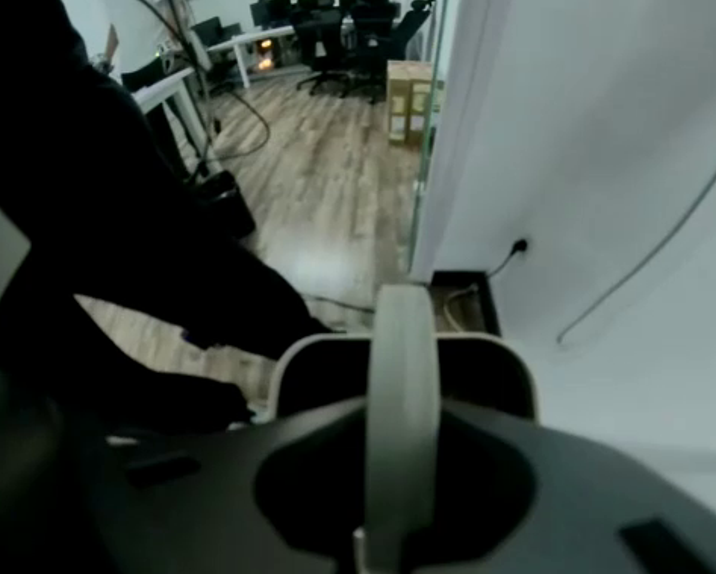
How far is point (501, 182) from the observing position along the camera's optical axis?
427mm

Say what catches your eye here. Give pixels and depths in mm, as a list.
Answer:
- wall socket [519, 247]: 504 mm

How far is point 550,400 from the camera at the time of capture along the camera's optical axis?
370mm

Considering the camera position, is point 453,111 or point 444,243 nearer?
point 453,111

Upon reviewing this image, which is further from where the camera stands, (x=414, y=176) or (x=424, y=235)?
(x=414, y=176)

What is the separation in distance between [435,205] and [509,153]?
0.704 feet

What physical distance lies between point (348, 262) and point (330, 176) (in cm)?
63.0

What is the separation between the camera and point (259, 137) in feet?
5.407

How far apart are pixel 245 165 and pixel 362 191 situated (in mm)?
918

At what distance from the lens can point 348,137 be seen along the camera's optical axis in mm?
1484

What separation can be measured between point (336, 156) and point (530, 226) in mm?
1258

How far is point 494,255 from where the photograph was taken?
0.649m

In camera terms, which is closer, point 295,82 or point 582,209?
point 582,209

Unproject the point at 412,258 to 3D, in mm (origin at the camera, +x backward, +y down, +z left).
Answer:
(-770, -101, -187)

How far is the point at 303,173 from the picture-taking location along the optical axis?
1.299 m

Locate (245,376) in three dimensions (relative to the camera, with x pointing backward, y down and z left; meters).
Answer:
(-0.767, 0.314, 0.406)

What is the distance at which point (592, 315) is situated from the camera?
278 mm

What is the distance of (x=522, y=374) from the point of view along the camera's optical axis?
0.149 m
